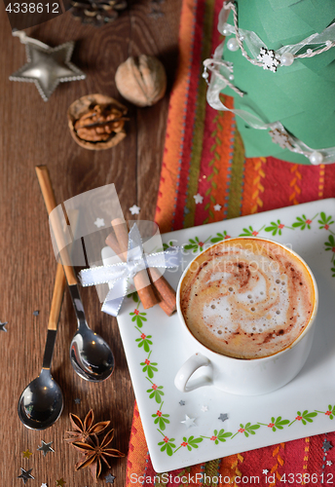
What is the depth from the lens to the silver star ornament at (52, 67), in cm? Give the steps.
Edges: (9, 76), (85, 76)
Physical size parallel to the image plane ≈ 5.8 cm
Size in pixels = 85 - 9 = 76 px
Focal length ≈ 800 px
Depth = focal length · physical size / size in pixels = 800 · 5.8 / 76 = 61.1 cm
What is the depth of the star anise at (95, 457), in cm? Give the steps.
Edges: (76, 469), (122, 453)
Physical size parallel to the image plane ≈ 3.2 cm
Size in pixels = √((122 - 76)² + (469 - 453)²) = 49 px
Depth = focal length · physical size / size in pixels = 800 · 3.2 / 49 = 52.2 cm
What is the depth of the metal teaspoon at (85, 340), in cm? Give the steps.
Edges: (36, 168), (110, 376)
Physical size parallel to the image plane ≈ 14.7 cm
Size in pixels = √((110 - 36)² + (376 - 168)²) = 221 px
Depth = focal length · physical size / size in pixels = 800 · 14.7 / 221 = 53.2 cm
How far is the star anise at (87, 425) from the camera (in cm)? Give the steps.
Edges: (65, 432), (109, 423)
Physical size parallel to the image plane ≈ 2.9 cm
Size in pixels = √((109 - 65)² + (432 - 423)²) = 45 px
Depth = focal length · physical size / size in pixels = 800 · 2.9 / 45 = 51.6 cm
